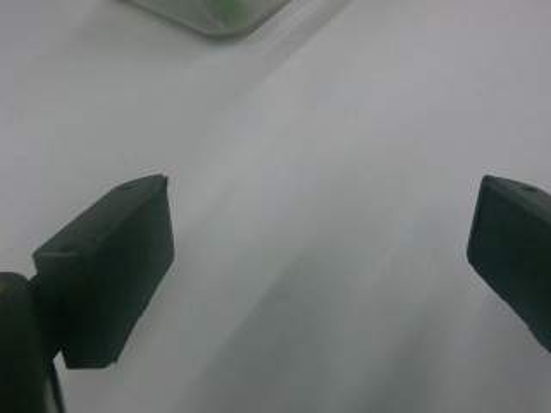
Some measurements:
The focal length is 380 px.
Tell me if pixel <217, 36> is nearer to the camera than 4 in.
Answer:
Nope.
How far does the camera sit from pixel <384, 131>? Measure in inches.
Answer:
6 in.
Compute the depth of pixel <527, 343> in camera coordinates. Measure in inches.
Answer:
4 in.
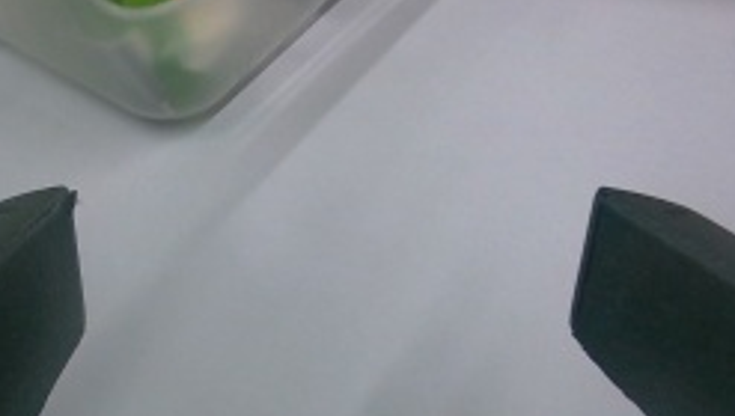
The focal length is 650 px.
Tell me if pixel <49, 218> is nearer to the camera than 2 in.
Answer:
Nope.
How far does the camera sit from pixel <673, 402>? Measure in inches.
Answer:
3 in.
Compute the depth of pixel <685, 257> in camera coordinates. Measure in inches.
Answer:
3 in.
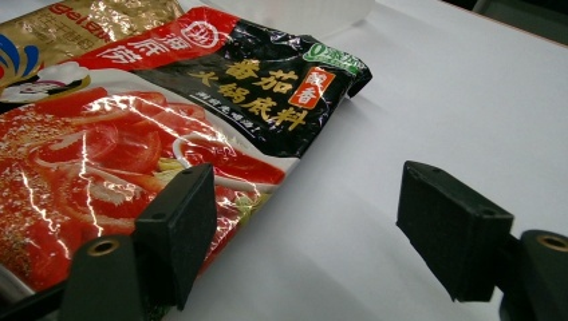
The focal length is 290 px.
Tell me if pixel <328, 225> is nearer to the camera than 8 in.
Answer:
Yep.
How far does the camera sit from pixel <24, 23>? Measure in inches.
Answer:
7 in.
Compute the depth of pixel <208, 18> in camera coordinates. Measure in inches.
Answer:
9 in.
